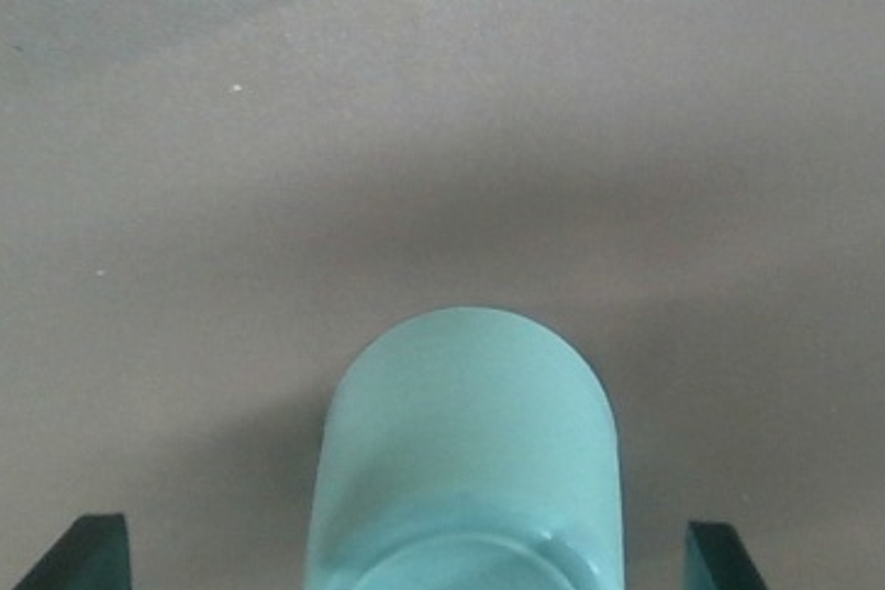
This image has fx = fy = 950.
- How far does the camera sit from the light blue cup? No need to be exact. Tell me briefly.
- 15 centimetres or so.
